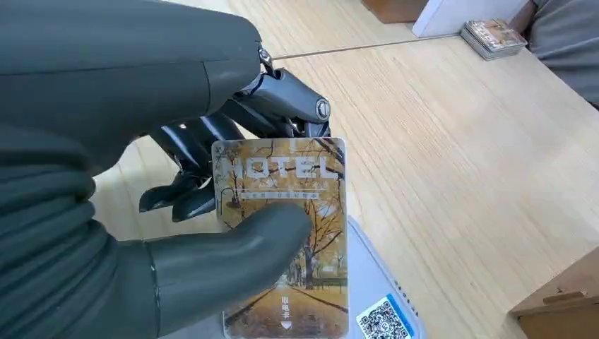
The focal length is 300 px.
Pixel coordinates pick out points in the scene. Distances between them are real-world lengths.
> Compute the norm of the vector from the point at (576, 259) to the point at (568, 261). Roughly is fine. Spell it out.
Nine millimetres
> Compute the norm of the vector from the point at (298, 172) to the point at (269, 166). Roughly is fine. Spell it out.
Twelve millimetres
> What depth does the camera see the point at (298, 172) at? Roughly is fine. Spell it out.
One hundred sixteen millimetres
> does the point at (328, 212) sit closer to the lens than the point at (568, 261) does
Yes
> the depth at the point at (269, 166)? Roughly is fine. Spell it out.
One hundred seventeen millimetres
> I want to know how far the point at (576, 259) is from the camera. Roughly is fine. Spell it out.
Two hundred thirty millimetres
